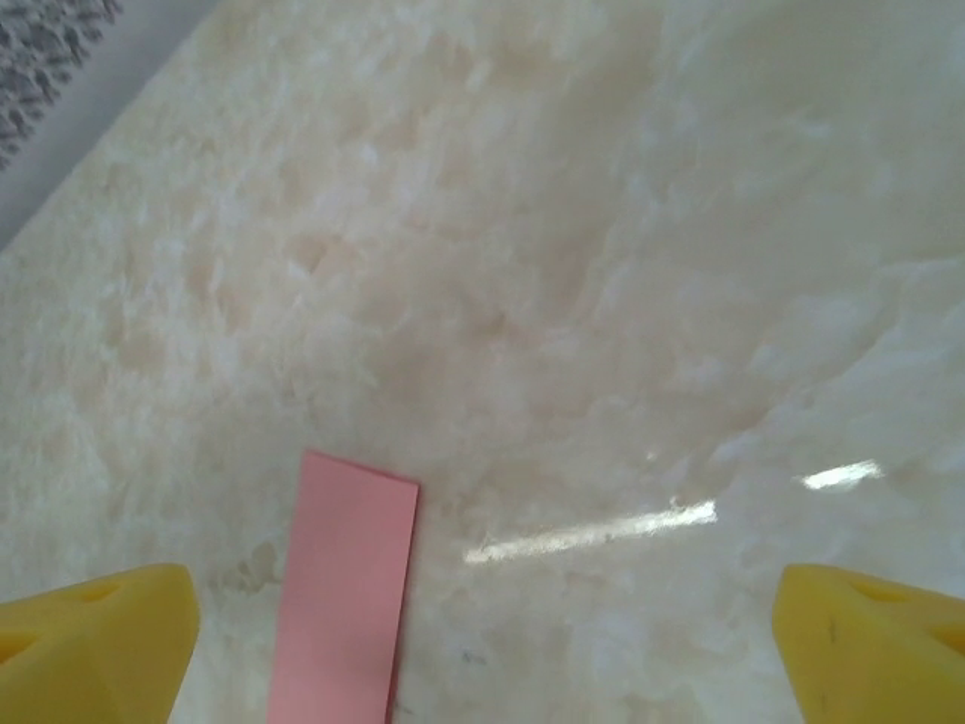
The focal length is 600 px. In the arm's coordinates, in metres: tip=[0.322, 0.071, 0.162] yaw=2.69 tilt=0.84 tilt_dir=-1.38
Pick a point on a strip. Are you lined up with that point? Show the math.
Strip: pixel (344, 598)
Where the gripper would land, going straight down: (711, 526)
Error right in the image ≈ -0.191 m
Error up in the image ≈ -0.045 m
Image right, in the arm's axes = (cos(yaw), sin(yaw)) = (cos(2.69), sin(2.69)) = (-0.900, 0.436)
Image up, in the arm's axes = (-sin(yaw), cos(yaw)) = (-0.436, -0.900)
Move = error right · image right + error up · image up = -0.191 · (-0.900, 0.436) + (-0.045) · (-0.436, -0.900) = (0.192, -0.043) m
New position = tip + move = (0.322, 0.071) + (0.192, -0.043) = (0.514, 0.028) m
Length of the move = √(0.192² + (-0.043)²) = 0.197 m
Lined up (within 0.02 m)? 0.197 ≥ 0.02, so no
